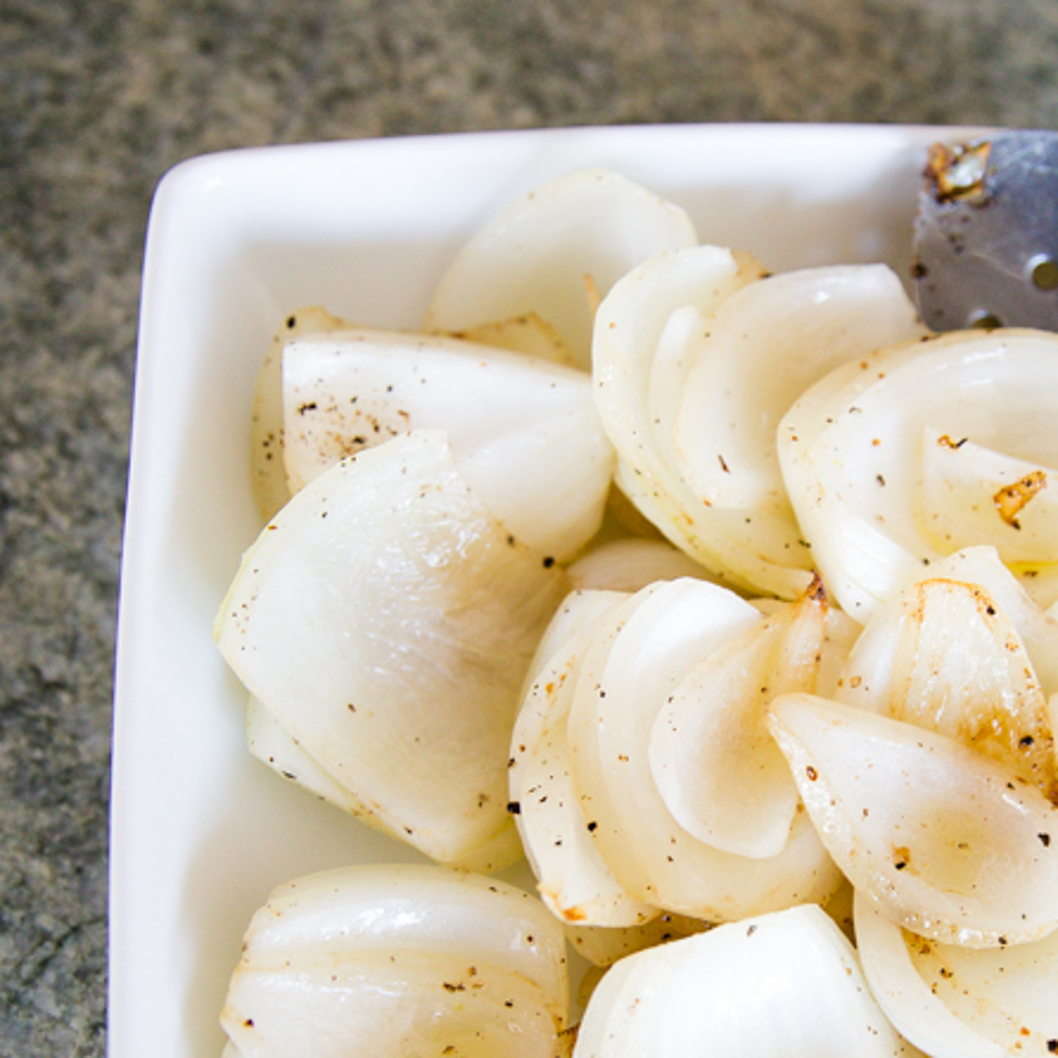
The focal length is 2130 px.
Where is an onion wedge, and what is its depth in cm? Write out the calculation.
Location: (397, 641)
Opposite edges: (345, 461), (459, 864)
Span in the image = √((459 - 345)² + (864 - 461)²) = 419 px
Physical span ≈ 6.5 cm
Depth = focal length · physical span / span in the image = 2130 · 6.5 / 419 = 33.0 cm
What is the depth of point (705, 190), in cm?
36.8
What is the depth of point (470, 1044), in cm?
31.6
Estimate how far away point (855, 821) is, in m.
0.307
